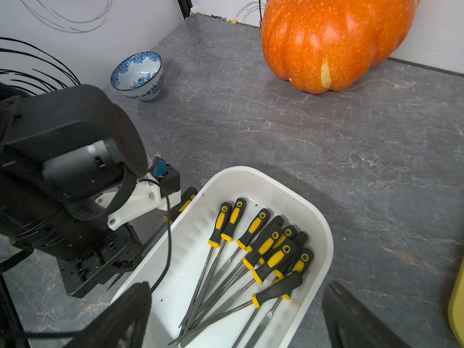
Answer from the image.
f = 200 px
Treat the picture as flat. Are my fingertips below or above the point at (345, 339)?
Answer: above
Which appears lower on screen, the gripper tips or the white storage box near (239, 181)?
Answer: the gripper tips
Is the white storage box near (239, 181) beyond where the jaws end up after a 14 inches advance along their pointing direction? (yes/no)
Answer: no
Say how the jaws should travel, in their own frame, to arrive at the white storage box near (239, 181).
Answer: 0.1 inches right / 1.6 inches down / 7.3 inches forward
